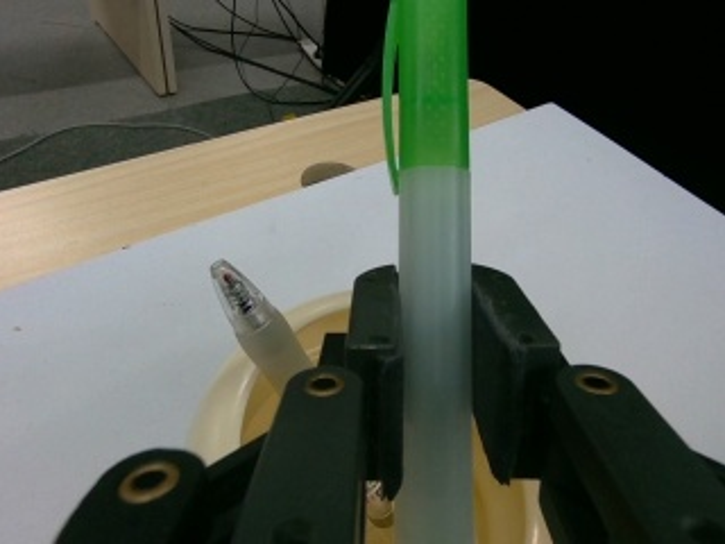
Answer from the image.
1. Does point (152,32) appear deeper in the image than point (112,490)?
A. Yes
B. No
A. Yes
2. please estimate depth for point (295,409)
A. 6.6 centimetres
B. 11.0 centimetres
A. 6.6 centimetres
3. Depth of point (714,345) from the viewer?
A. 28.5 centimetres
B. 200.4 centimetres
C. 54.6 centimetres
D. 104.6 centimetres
A. 28.5 centimetres
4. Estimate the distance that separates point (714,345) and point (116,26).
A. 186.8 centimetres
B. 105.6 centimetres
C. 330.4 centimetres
A. 186.8 centimetres
